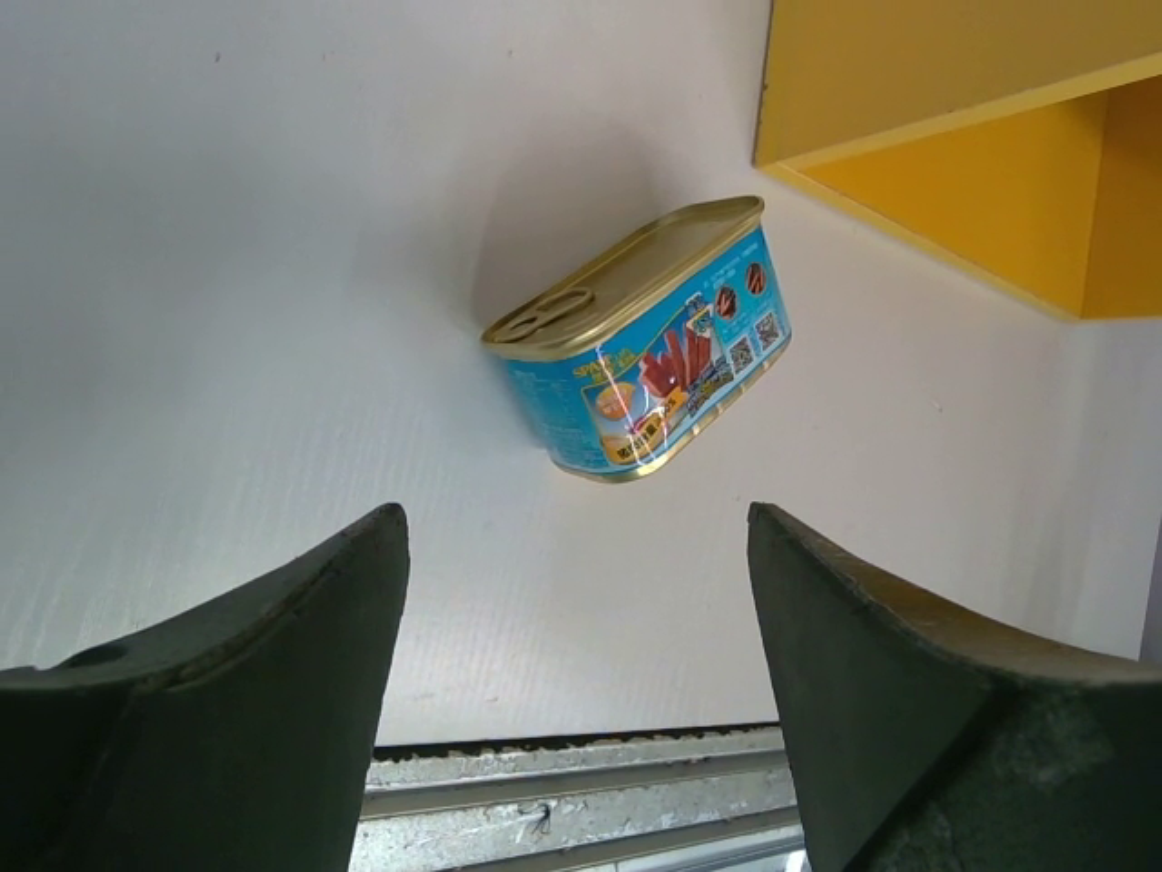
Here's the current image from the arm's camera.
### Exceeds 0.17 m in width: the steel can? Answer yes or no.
no

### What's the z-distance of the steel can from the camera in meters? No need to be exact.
0.20 m

